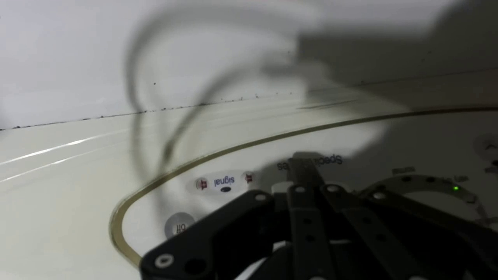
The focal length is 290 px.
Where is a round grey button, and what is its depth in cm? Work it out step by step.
Pixel: (180, 221)
Edge pixels: (164, 230), (191, 215)
Span in pixels = √((191 - 164)² + (230 - 215)²) = 31 px
Physical span ≈ 1.7 cm
Distance = focal length × physical span / span in pixels = 290 × 1.7 / 31 = 15.9 cm
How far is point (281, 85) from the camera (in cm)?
19.2
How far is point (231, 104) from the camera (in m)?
0.196
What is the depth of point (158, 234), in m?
0.167
